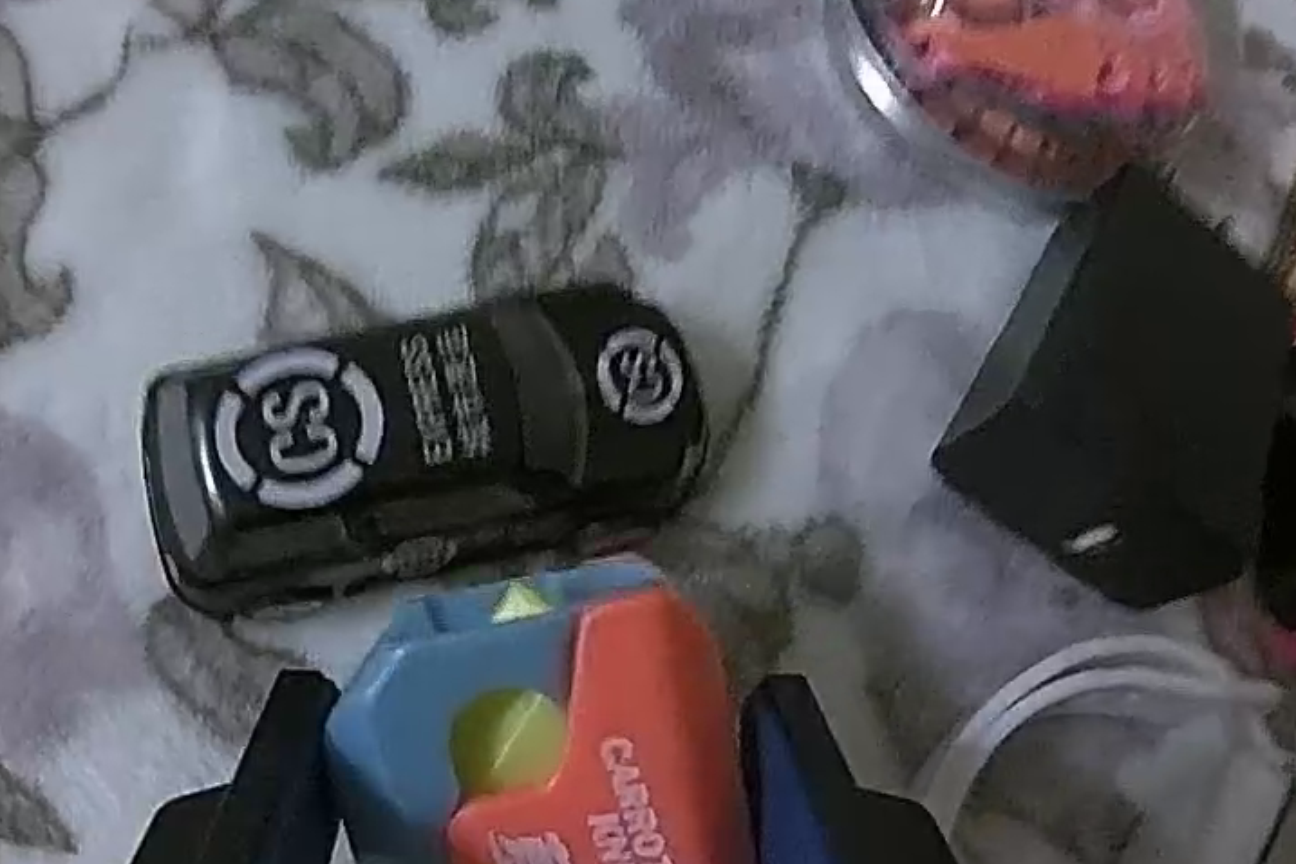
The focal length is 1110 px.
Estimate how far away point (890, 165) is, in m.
0.167
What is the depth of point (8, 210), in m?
0.154
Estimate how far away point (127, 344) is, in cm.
15.0
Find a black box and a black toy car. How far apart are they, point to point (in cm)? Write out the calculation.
Black box: pixel (1114, 422), depth ≈ 12.7 cm
Black toy car: pixel (512, 429), depth ≈ 12.5 cm
Offset across the image ≈ 7.6 cm
Depth offset = 12.7 − 12.5 = 0.2 cm
Distance = √(offset across the image² + depth offset²) = √(7.6² + 0.2²) = 7.6 cm
